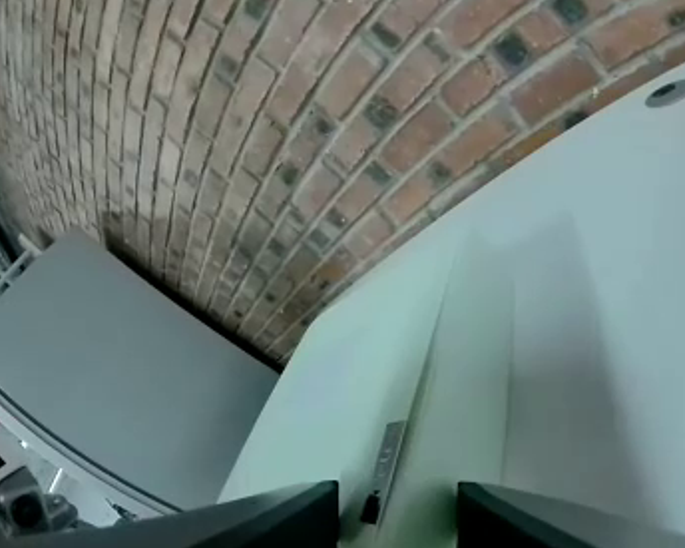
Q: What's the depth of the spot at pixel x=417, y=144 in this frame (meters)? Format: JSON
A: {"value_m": 0.416}
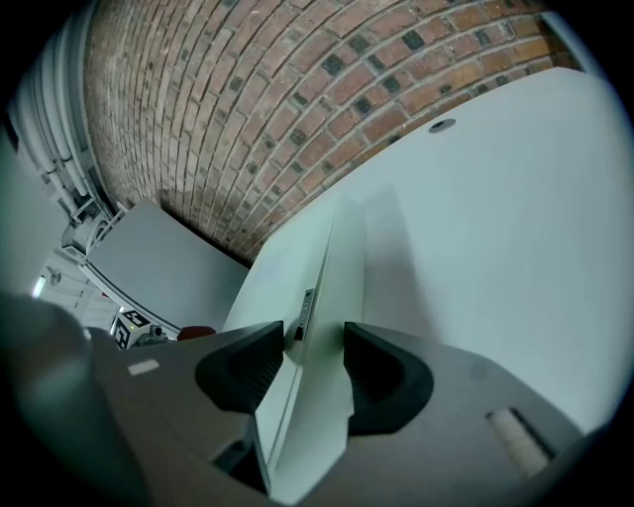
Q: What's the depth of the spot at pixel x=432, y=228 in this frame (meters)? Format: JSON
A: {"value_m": 0.127}
